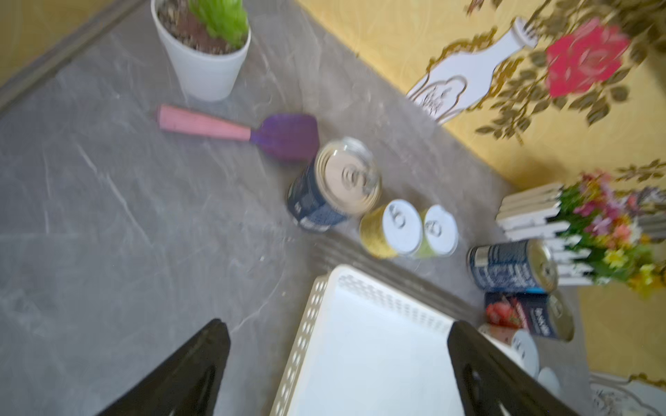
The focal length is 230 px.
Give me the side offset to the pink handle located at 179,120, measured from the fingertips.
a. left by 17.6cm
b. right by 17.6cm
a
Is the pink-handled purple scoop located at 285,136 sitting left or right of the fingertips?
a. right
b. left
b
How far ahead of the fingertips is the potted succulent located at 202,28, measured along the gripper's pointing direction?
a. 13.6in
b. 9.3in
b
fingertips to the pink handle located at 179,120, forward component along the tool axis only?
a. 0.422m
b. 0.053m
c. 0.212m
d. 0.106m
c
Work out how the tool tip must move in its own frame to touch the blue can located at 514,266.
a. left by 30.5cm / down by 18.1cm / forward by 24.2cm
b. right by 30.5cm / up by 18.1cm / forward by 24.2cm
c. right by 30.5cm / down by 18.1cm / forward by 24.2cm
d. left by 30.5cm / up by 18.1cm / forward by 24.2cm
c
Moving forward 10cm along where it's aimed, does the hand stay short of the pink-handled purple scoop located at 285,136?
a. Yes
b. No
a
